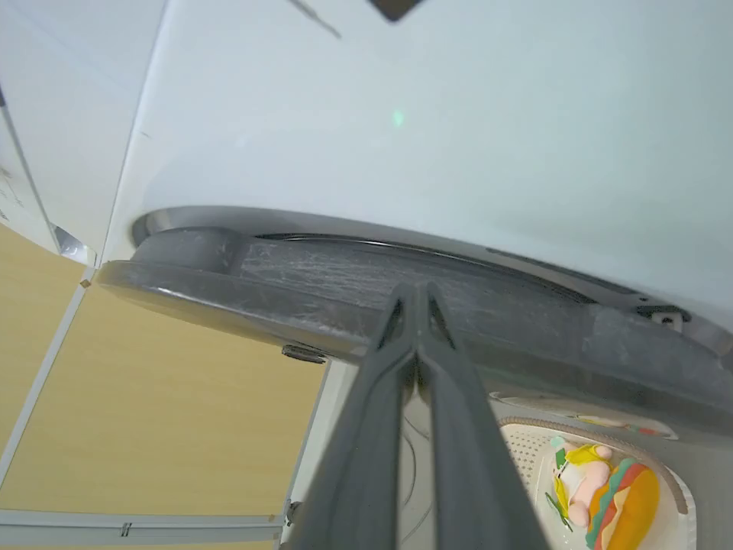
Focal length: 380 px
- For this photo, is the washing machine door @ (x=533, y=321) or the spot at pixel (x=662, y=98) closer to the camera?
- The spot at pixel (x=662, y=98).
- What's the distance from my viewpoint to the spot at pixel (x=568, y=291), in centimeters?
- Roughly 14 cm.
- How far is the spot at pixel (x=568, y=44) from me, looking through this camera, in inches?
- Roughly 2 in.
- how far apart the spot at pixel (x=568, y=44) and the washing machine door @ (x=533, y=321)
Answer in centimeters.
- Roughly 10 cm.
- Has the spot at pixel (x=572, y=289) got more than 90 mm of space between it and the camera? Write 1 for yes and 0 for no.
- 1
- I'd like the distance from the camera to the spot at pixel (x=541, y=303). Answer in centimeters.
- Roughly 14 cm.
